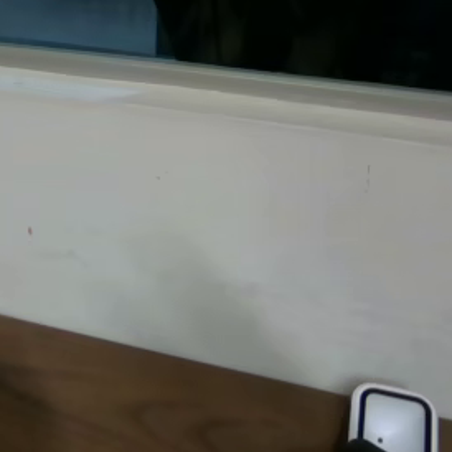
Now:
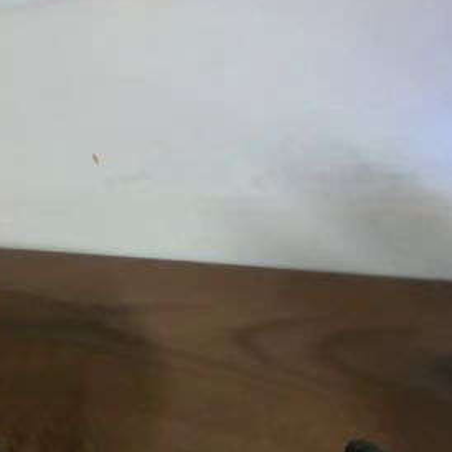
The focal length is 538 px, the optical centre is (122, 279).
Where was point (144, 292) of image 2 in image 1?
[47, 358]
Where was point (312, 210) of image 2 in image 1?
[207, 311]
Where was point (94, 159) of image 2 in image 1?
[29, 231]
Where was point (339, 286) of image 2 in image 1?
[217, 377]
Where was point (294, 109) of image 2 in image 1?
[209, 229]
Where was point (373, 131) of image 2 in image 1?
[265, 258]
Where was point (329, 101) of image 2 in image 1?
[237, 229]
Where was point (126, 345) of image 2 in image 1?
[25, 405]
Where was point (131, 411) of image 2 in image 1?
out of view
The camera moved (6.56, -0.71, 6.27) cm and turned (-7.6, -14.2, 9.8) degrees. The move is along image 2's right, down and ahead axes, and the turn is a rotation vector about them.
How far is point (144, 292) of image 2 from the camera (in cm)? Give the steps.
Same point in image 1: (47, 358)
Lens distortion: small
Corrected for the turn = (47, 358) rotated by (7.6, 14.2, -9.8) degrees = (189, 286)
Parallax in x = 189 - 144 = 45 px
Pixels from centre = 189 - 122 = 67 px
Depth = (focal length * move right - pixels from centre * move ahead) / parallax = (538 * 6.56 - 67 * 6.27) / 45 = (3529.28 - 420.09) / 45 = 3109.19 / 45 = 69.1 cm
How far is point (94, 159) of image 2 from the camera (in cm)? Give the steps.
Same point in image 1: (29, 231)
Lens distortion: small
Corrected for the turn = (29, 231) rotated by (7.6, 14.2, -9.8) degrees = (149, 164)
Parallax in x = 149 - 94 = 55 px
Pixels from centre = 149 - 122 = 27 px
Depth = (focal length * move right - pixels from centre * move ahead) / parallax = (538 * 6.56 - 27 * 6.27) / 55 = (3529.28 - 169.29) / 55 = 3359.99 / 55 = 61.1 cm
